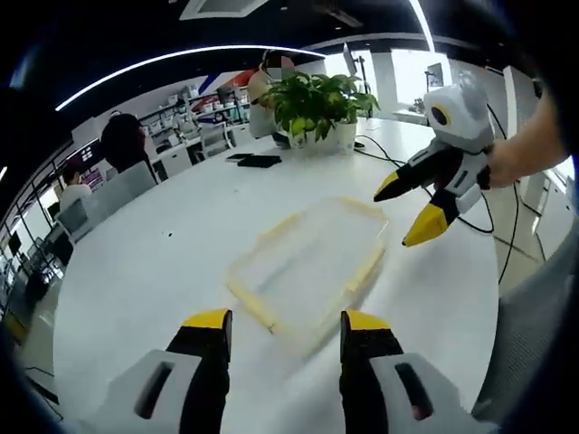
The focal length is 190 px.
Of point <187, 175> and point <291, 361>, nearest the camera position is point <291, 361>.
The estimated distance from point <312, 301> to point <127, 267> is 39.1 cm.
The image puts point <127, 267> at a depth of 30.3 cm.
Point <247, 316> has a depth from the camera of 20.2 cm.
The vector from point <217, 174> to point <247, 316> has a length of 56.8 cm.
